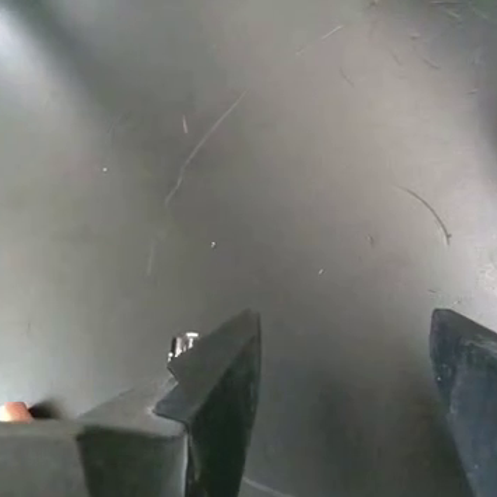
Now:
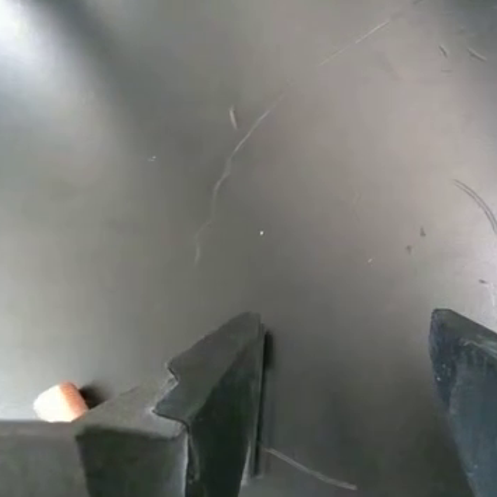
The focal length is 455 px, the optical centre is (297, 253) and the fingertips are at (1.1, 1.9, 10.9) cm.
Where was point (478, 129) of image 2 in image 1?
[429, 136]
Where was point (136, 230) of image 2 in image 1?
[93, 240]
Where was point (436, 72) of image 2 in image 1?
[389, 78]
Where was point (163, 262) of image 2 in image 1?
[118, 273]
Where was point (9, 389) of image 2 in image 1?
out of view
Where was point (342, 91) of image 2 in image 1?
[298, 96]
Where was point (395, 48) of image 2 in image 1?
[352, 54]
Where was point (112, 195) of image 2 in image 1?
[69, 204]
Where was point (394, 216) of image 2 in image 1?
[345, 224]
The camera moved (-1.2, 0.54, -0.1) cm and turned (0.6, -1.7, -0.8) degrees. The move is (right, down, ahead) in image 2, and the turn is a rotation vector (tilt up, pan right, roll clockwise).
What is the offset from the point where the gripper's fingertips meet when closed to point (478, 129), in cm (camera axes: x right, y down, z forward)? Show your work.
Match in image 1: (429, 136)
Lens distortion: small
Without the rotation = (429, 136) rotated by (-0.6, 1.7, 0.8) degrees = (445, 142)
Shift in x = 445 - 478 = -33 px
Pixels from centre = 445 - 297 = 148 px
Depth = (focal length * move right - pixels from centre * move ahead) / shift = (455 * (-1.2) - 148 * (-0.1)) / (-33) = (-546 - (-14.8)) / (-33) = -531.2 / (-33) = 16.1 cm
Right of the camera = (x - centre x) * depth / focal length = (478 - 297) * 16.1 / 455 = 6.4 cm
Down from the camera = (y - centre y) * depth / focal length = (129 - 253) * 16.1 / 455 = -4.4 cm
Offset = (right, down, depth) - fingertips = (6.4, -4.4, 16.1) - (1.1, 1.9, 10.9) = (5.3, -6.3, 5.2) cm
Between the fingers? no
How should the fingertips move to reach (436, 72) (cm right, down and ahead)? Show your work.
Match in image 1: (389, 78)
Lens distortion: small
Without the rotation = (389, 78) rotated by (-0.6, 1.7, 0.8) degrees = (405, 84)
Shift in x = 405 - 436 = -31 px
Pixels from centre = 405 - 297 = 108 px
Depth = (focal length * move right - pixels from centre * move ahead) / shift = (455 * (-1.2) - 108 * (-0.1)) / (-31) = (-546 - (-10.8)) / (-31) = -535.2 / (-31) = 17.3 cm
Right of the camera = (x - centre x) * depth / focal length = (436 - 297) * 17.3 / 455 = 5.3 cm
Down from the camera = (y - centre y) * depth / focal length = (72 - 253) * 17.3 / 455 = -6.9 cm
Offset = (right, down, depth) - fingertips = (5.3, -6.9, 17.3) - (1.1, 1.9, 10.9) = (4.2, -8.8, 6.4) cm
Between the fingers? no
